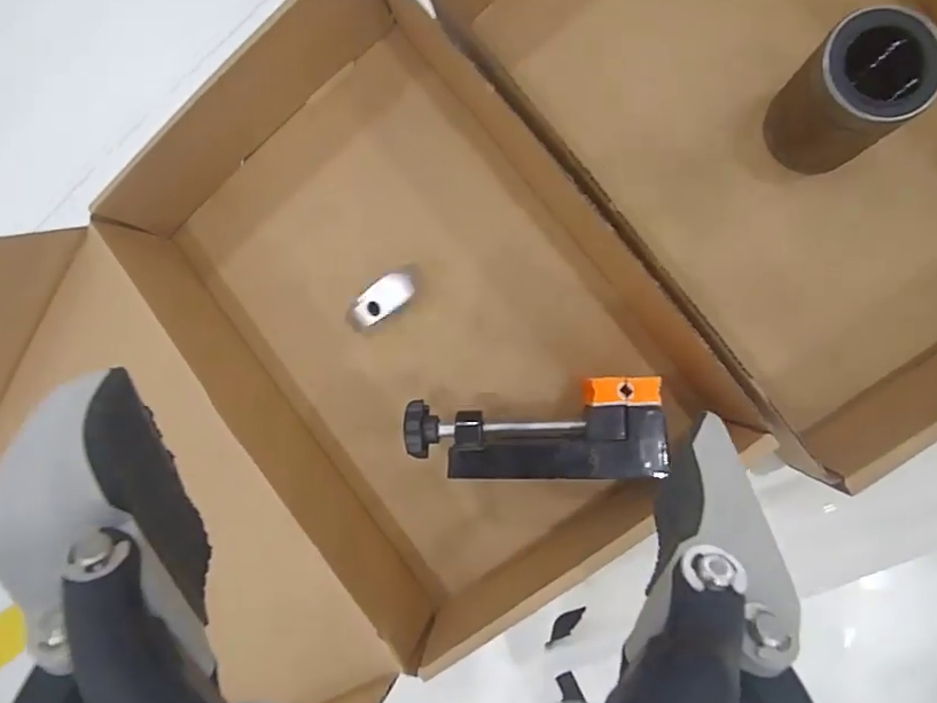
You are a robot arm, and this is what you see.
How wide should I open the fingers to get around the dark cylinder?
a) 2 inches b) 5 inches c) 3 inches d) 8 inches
a) 2 inches
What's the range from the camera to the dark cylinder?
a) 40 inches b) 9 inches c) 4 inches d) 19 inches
b) 9 inches
